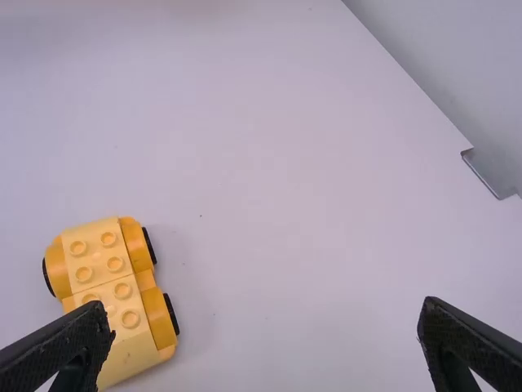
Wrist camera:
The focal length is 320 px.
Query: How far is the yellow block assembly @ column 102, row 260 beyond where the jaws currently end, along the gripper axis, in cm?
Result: Approximately 7.5 cm.
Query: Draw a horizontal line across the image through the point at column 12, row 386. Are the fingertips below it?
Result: No.
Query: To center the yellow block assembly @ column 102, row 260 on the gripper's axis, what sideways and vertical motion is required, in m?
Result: Shift 0.091 m left and 0.036 m down.
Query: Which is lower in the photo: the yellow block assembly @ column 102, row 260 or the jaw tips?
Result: The jaw tips are lower in the photo.
